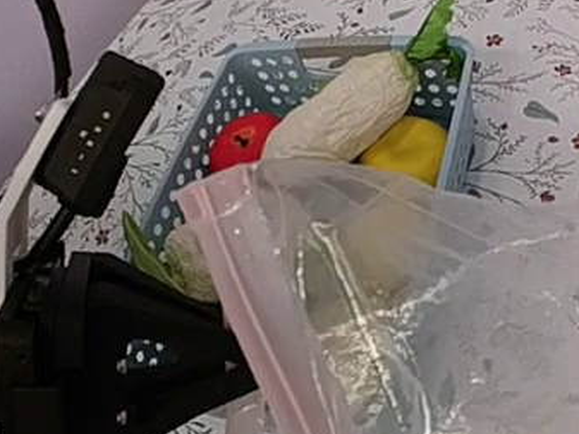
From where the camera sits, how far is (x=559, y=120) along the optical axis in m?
0.43

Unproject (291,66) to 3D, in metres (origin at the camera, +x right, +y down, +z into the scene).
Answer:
(0.001, -0.126, 0.480)

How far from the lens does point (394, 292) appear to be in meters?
0.31

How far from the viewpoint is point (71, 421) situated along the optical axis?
180 millimetres

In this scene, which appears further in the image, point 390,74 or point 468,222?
point 390,74

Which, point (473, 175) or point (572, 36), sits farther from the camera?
point (572, 36)

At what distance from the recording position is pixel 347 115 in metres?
0.38

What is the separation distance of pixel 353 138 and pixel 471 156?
115 mm

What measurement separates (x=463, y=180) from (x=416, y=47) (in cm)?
10.5

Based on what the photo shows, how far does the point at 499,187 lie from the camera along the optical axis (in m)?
0.42

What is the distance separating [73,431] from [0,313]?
1.89 inches

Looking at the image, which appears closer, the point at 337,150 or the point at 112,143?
the point at 112,143

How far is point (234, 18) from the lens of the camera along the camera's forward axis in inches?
26.58

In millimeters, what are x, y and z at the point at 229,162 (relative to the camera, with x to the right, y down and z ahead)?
(-45, -42, 441)

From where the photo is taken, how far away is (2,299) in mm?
175

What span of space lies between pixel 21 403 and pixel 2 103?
662 millimetres

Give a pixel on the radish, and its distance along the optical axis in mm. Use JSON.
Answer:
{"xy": [358, 108], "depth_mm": 377}

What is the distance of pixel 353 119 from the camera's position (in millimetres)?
378
